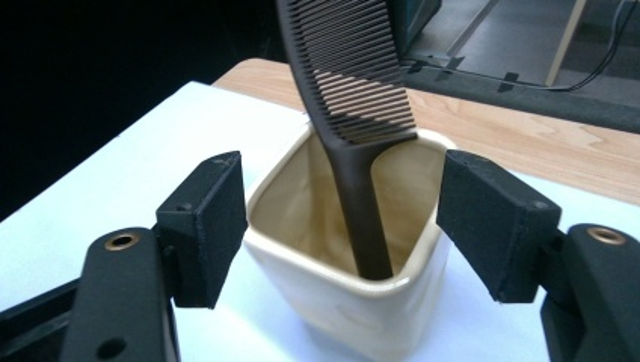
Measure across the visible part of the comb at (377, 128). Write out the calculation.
True span: about 4.3 cm
Endpoints: (322, 141), (412, 120)
Span in pixels = sqrt((412 - 322)^2 + (141 - 120)^2) = 92 px
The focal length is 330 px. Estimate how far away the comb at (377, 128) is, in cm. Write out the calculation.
Depth = focal length * true span / span in pixels = 330 * 4.3 / 92 = 15.4 cm
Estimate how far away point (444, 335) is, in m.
0.192
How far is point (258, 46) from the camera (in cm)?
132.5
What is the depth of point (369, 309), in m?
0.120
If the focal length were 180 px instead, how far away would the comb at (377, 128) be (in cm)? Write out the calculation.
Depth = focal length * true span / span in pixels = 180 * 4.3 / 92 = 8.4 cm
